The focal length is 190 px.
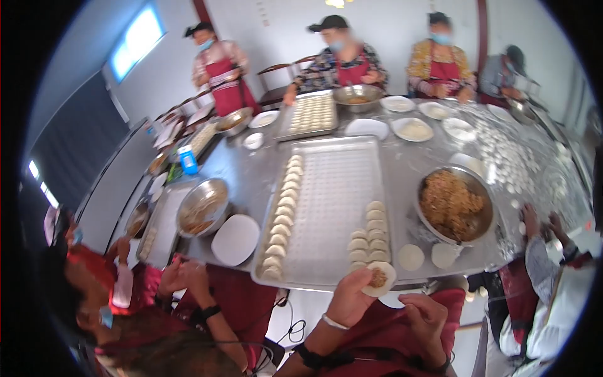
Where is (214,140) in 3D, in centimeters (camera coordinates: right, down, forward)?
(-64.4, -30.6, 109.2)

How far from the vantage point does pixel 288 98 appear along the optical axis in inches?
44.81

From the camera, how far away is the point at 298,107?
1086 millimetres

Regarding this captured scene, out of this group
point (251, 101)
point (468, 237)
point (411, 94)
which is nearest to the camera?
point (468, 237)

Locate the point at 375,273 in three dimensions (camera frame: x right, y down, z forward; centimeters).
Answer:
(11.6, 16.4, 33.5)

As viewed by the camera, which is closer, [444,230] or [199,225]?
[444,230]

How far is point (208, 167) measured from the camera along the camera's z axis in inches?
40.52

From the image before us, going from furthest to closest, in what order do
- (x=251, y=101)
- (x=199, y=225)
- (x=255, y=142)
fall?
(x=251, y=101) > (x=255, y=142) > (x=199, y=225)

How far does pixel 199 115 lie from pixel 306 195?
2168mm

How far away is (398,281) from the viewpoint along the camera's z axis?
394mm

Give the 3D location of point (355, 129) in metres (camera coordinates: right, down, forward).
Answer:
(0.180, -0.262, 0.818)

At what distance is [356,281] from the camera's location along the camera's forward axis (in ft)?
1.008

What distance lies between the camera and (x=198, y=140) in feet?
3.906

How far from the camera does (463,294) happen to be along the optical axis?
407 millimetres

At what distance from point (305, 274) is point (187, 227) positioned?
0.571 metres

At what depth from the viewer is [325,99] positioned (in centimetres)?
112.2

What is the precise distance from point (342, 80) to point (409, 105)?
47.0 centimetres

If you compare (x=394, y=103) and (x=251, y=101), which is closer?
(x=394, y=103)

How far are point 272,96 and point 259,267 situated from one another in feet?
5.926

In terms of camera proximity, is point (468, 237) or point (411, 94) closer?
point (468, 237)

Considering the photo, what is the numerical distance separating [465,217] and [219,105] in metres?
1.803

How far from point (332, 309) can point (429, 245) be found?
0.334m

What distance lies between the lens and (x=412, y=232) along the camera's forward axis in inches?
20.07
